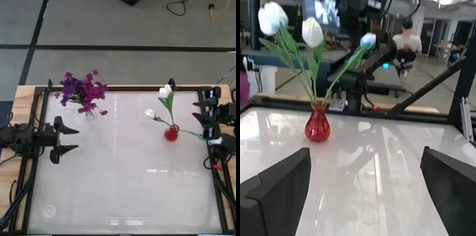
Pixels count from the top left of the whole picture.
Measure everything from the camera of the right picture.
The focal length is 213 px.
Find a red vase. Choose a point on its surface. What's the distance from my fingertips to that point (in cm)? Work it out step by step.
Where the fingertips would meet: at (368, 157), depth ~ 11.0 cm
Red vase: at (317, 126), depth ~ 55.0 cm
Ahead = object depth - fingertip depth = 55.0 - 11.0 = 44.0 cm
Right of the fingertips ~ -9.1 cm
Down from the fingertips ~ -0.3 cm
Straight-line distance = sqrt(ahead**2 + right**2 + down**2) = sqrt(44.0**2 + (-9.1)**2 + (-0.3)**2) = 44.9 cm
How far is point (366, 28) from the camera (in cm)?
62.3
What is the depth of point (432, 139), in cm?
63.2
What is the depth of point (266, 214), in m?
0.061
